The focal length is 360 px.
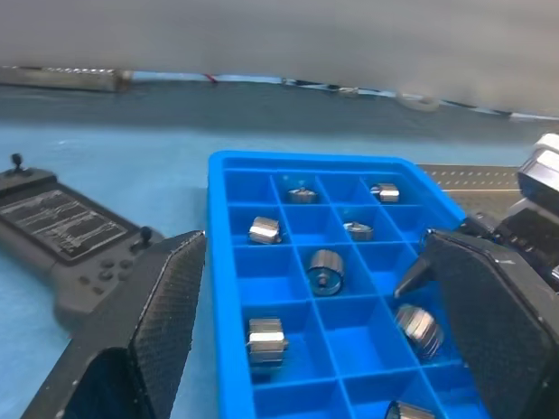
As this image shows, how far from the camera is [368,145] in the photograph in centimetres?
56.8

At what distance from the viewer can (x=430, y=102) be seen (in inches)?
30.37

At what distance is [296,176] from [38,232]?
23.5 cm

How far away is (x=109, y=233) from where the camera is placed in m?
0.287

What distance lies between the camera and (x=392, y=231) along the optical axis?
33.0 cm

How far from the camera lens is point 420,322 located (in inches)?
9.81

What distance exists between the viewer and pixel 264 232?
300mm

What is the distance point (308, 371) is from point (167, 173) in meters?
0.281

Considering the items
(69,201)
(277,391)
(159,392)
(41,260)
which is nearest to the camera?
(159,392)

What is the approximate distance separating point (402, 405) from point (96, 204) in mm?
292

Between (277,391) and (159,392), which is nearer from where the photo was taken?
(159,392)

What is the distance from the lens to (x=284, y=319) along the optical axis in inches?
9.53

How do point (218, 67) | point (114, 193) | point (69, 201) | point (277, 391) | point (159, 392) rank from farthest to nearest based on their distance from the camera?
point (218, 67), point (114, 193), point (69, 201), point (277, 391), point (159, 392)

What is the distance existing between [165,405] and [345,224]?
0.925 feet

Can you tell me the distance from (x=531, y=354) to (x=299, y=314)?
189 mm

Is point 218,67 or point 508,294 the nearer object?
point 508,294

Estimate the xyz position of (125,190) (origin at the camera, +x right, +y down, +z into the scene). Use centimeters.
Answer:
(-16.7, -2.1, 38.0)

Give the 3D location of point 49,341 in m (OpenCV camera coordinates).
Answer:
(-0.152, 0.088, 0.231)

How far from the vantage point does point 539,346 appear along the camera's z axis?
61mm

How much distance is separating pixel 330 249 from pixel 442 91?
25.87 inches

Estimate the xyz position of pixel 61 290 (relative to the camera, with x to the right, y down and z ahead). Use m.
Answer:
(-0.141, 0.052, 0.226)

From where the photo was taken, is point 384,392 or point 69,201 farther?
point 69,201

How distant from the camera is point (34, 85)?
0.571 m
